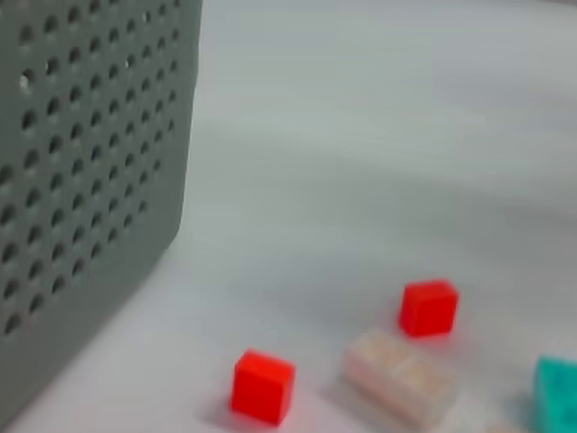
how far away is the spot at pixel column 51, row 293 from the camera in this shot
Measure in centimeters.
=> 24.2 cm
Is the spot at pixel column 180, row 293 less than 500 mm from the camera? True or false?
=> true
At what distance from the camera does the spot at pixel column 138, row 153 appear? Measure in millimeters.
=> 272 mm
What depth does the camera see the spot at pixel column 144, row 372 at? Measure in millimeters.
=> 278 mm
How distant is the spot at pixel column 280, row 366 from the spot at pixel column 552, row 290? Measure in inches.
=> 5.2 in
